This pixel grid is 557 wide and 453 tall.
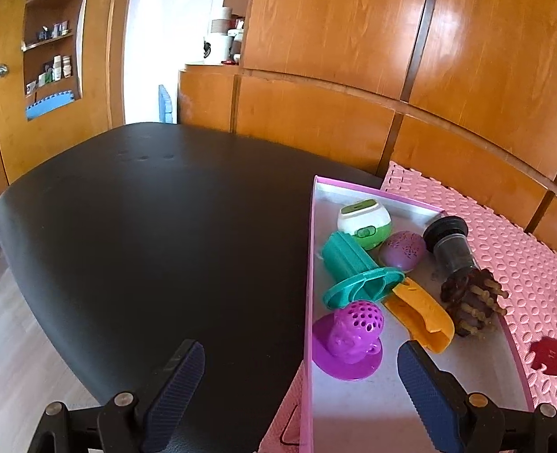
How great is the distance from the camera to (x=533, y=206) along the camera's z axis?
0.41 meters

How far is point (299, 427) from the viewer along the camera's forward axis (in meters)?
0.13

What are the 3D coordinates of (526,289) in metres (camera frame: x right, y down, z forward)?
(0.361, 0.077, 0.270)

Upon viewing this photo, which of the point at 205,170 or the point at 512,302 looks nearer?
the point at 512,302

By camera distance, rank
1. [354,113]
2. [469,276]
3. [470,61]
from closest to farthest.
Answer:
[469,276] < [470,61] < [354,113]

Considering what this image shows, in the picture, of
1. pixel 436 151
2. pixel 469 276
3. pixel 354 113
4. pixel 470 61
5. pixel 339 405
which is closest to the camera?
pixel 339 405

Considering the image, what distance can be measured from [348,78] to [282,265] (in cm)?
43.6

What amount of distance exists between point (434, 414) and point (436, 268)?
0.785ft

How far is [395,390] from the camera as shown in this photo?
5.98 inches

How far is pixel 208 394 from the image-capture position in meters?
0.16

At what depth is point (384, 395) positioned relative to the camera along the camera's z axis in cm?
14.8

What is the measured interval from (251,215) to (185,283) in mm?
138

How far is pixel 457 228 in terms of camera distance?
25.3cm

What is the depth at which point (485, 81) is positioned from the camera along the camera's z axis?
0.36 m

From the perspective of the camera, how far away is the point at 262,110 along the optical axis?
24.56 inches

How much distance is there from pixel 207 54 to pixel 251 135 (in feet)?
1.07

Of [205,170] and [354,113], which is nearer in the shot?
[205,170]

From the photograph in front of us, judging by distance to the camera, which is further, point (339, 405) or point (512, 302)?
point (512, 302)

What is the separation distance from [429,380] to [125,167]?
553 mm

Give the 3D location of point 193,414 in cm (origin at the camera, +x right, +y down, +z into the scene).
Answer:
(-5.9, 11.9, 14.1)

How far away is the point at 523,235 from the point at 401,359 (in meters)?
0.56

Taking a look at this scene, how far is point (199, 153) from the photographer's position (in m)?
0.53

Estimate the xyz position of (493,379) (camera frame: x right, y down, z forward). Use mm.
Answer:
(189, 127, 156)
